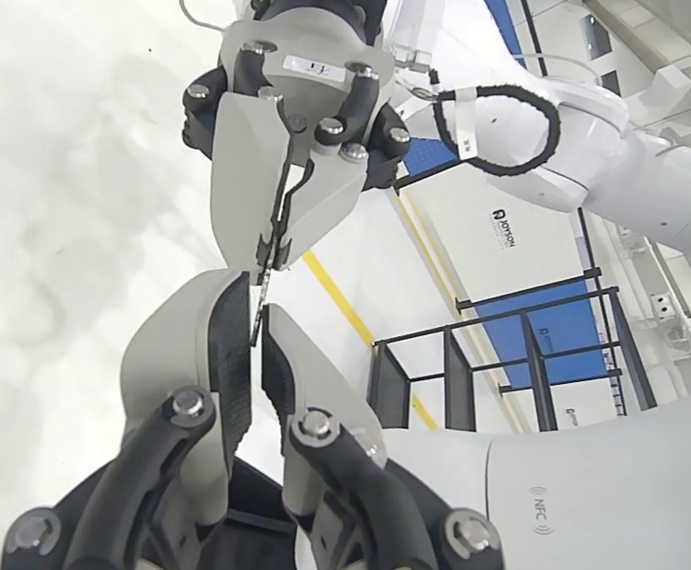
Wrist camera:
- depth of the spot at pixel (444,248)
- approx. 417.5 cm
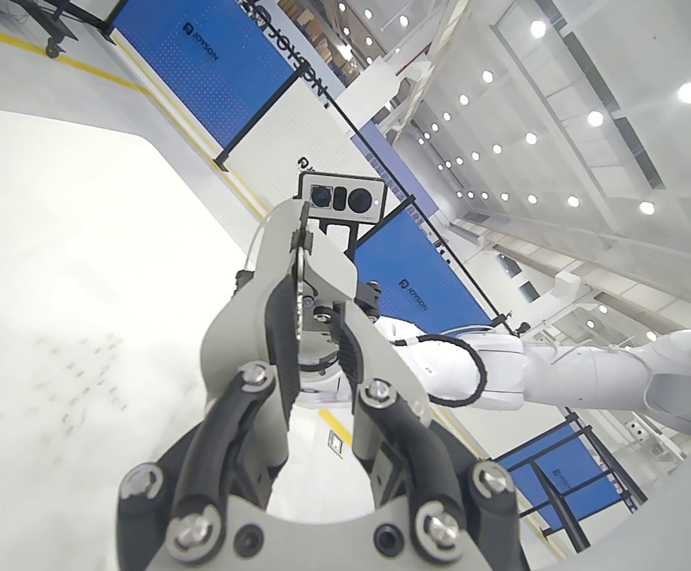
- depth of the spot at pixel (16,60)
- approx. 151.9 cm
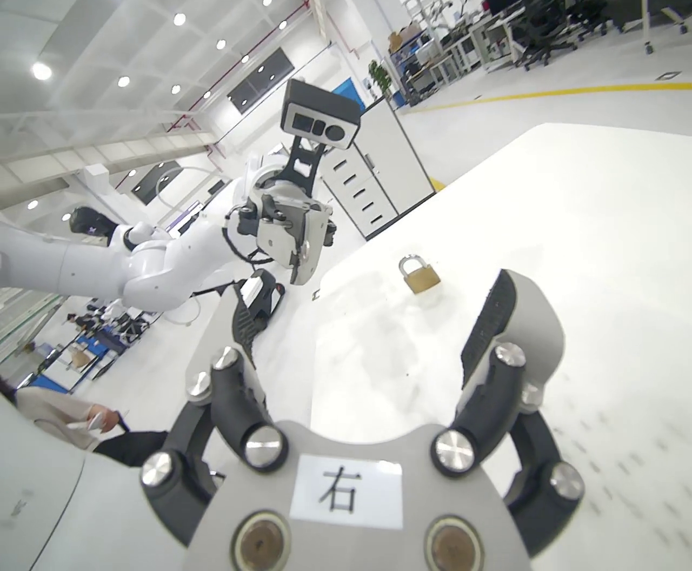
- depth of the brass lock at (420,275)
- approx. 37.2 cm
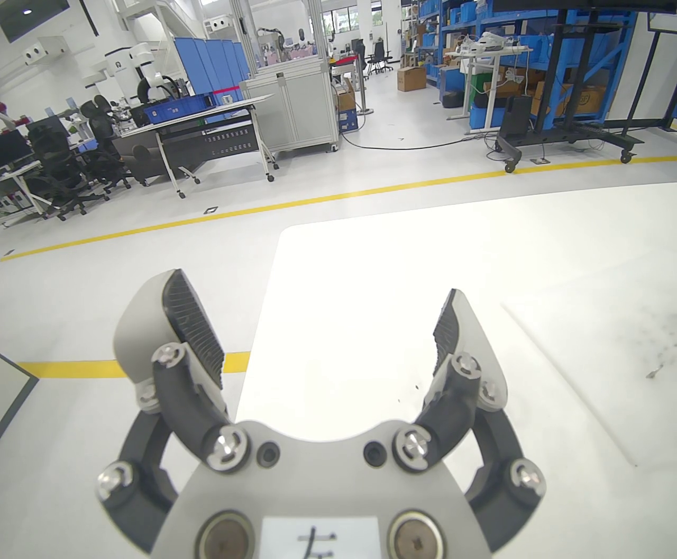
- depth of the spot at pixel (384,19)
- approx. 543.7 cm
